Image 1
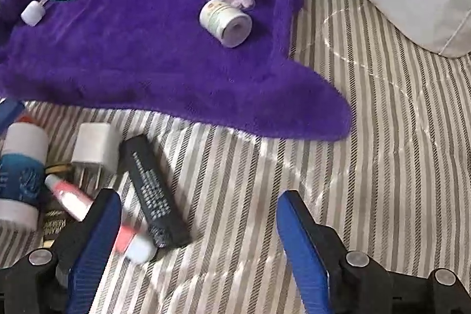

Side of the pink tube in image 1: left.
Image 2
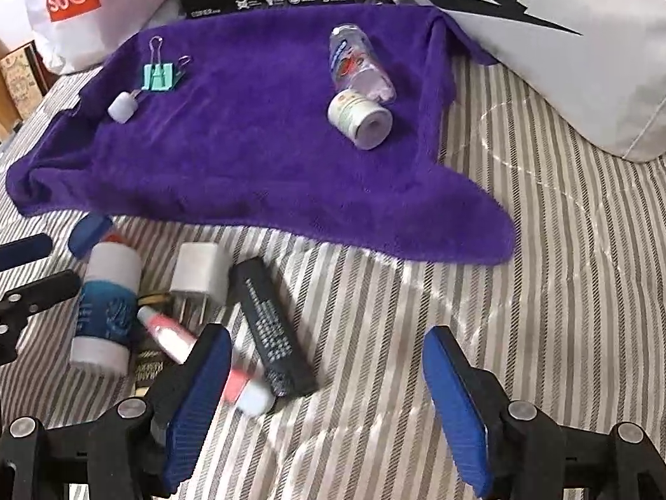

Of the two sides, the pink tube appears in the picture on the left.
